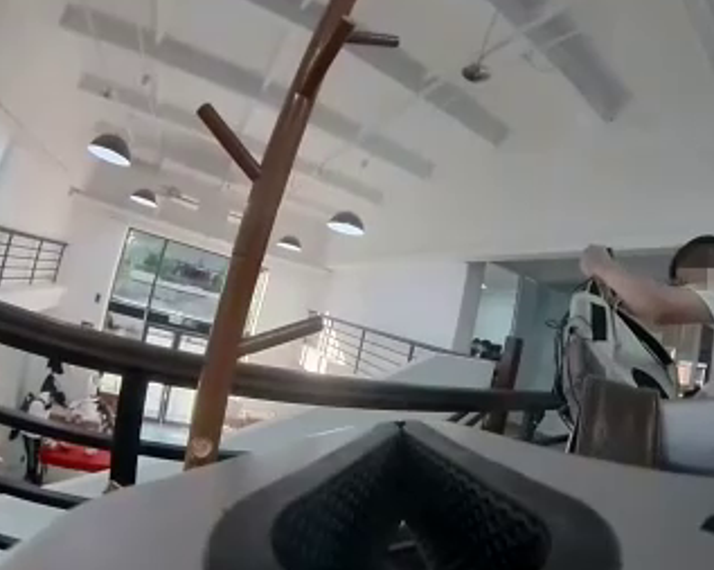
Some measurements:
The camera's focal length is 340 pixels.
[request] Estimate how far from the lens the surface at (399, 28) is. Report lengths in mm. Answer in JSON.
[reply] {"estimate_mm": 2574}
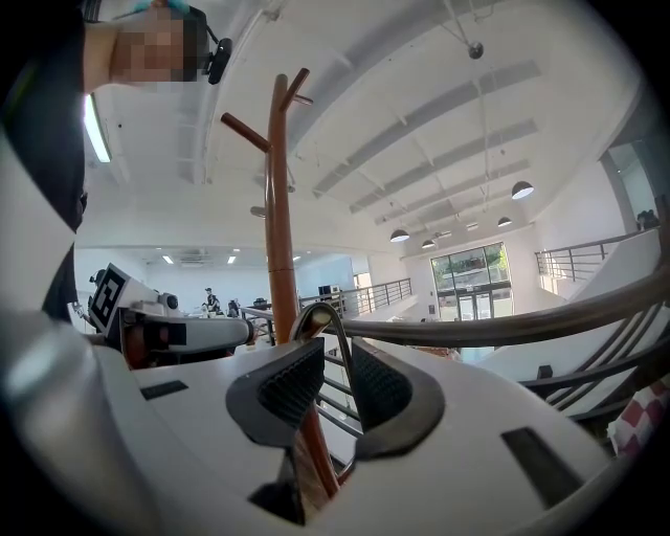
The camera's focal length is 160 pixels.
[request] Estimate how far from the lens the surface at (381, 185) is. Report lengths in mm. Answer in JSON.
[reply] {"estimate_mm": 3878}
